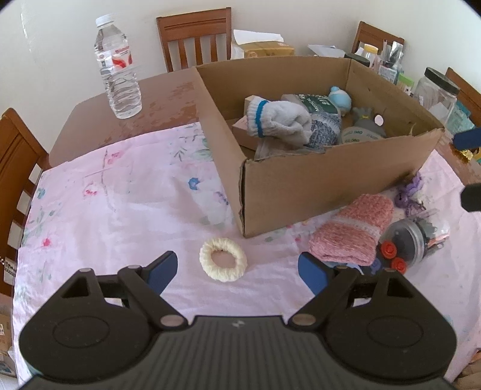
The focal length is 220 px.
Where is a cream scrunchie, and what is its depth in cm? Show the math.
Pixel: (218, 272)
Edge pixels: (200, 262), (246, 257)
Size in pixels = √((246 - 200)² + (262 - 257)²) = 46 px
Real size ≈ 4.3 cm
Distance from the camera = focal length × real size / size in pixels = 220 × 4.3 / 46 = 20.6 cm
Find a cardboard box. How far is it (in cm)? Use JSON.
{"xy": [254, 49], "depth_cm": 41.8}
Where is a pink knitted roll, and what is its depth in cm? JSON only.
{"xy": [349, 236], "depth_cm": 17.1}
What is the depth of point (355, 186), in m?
0.21
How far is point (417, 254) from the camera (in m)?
0.16
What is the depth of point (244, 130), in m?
0.29
